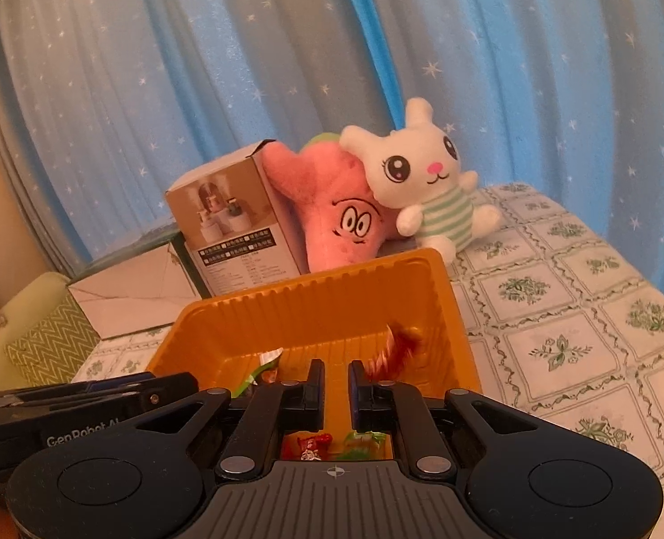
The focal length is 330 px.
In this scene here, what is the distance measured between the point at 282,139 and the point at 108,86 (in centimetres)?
52.1

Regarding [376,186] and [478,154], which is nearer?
[376,186]

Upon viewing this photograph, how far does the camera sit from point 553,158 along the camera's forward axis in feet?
1.691

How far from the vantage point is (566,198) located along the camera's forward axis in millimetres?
543

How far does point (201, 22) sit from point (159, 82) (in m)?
0.193

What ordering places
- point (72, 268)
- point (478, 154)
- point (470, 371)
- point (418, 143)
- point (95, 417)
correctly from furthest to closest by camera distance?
1. point (72, 268)
2. point (478, 154)
3. point (418, 143)
4. point (470, 371)
5. point (95, 417)

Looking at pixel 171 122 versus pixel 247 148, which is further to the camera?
pixel 171 122

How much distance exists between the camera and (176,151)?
71.8cm

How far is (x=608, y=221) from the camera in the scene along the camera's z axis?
0.532 meters

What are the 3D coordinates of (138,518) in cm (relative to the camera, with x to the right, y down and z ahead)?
(-3.1, 3.9, 3.5)

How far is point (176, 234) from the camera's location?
16.16 inches

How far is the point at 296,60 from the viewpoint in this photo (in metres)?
0.526

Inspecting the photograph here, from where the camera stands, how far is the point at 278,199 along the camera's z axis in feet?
1.337

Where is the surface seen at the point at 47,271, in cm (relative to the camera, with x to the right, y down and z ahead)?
(-135.5, -1.7, 116.9)

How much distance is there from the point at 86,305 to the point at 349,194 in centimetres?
48.1

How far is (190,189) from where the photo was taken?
386 millimetres

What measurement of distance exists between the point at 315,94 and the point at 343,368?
46.5 cm

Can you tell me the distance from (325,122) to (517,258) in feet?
1.308

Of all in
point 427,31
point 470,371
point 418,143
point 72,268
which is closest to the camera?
point 470,371

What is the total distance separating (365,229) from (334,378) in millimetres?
189

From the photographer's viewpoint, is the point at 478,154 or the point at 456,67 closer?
the point at 456,67

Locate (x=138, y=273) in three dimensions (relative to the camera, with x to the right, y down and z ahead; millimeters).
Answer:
(-281, 3, 430)

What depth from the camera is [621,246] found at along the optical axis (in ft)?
1.730
